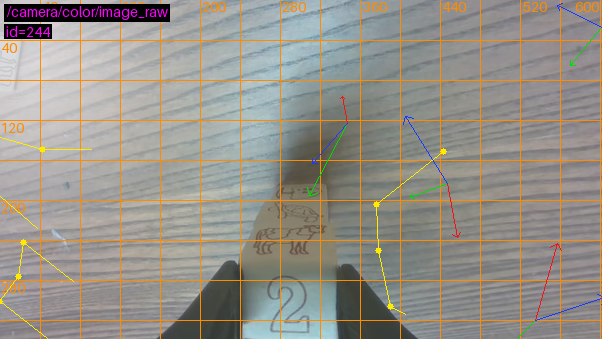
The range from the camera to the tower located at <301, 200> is 148 millimeters.
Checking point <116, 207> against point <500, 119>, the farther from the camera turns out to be point <116, 207>.
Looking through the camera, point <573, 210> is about 172 millimeters away.
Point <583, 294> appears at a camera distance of 183 millimeters.
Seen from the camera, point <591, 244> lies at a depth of 175 millimeters.
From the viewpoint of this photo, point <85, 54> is 169 millimeters away.
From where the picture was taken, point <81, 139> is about 181 millimeters away.
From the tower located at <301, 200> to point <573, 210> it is 157 millimeters.
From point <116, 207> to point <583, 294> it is 290 millimeters.
